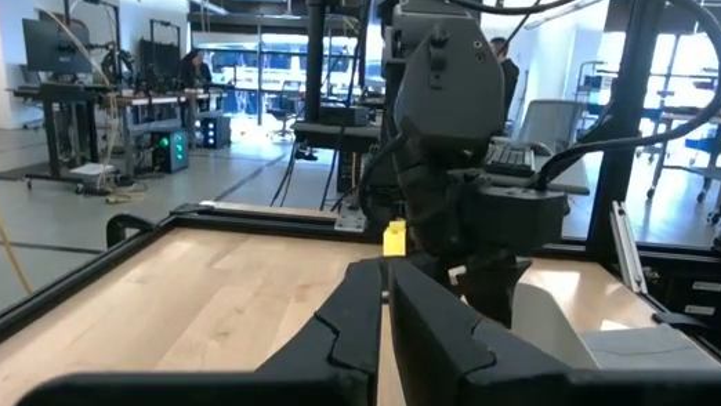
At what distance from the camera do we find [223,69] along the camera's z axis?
505.9 cm

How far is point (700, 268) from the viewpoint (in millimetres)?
736

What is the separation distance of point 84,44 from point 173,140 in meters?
1.152

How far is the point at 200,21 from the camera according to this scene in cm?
505.4

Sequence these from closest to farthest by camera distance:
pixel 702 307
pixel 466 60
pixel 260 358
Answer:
pixel 466 60 → pixel 260 358 → pixel 702 307

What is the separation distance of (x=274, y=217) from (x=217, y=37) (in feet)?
16.108

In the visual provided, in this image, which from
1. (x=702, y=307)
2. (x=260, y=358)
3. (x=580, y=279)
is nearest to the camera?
(x=260, y=358)

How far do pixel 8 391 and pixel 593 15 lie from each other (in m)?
5.019

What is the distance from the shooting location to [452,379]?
63mm

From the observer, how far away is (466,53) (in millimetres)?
268

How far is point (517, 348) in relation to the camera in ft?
0.212

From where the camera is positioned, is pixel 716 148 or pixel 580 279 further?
pixel 716 148

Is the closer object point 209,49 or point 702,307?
point 702,307

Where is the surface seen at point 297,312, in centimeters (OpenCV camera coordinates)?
(-7.4, 12.8, 51.8)

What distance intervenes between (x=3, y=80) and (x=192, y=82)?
2141 mm

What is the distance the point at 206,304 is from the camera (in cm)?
52.0

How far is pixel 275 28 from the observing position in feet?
16.479

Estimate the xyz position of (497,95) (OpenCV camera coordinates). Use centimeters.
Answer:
(8.0, -6.3, 26.4)

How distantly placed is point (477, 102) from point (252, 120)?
5.170 metres

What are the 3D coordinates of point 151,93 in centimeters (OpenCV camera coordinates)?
(-208.8, -109.4, 437.6)

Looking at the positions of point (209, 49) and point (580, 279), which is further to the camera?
point (209, 49)

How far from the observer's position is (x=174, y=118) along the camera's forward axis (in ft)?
15.573

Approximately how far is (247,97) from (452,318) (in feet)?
17.572
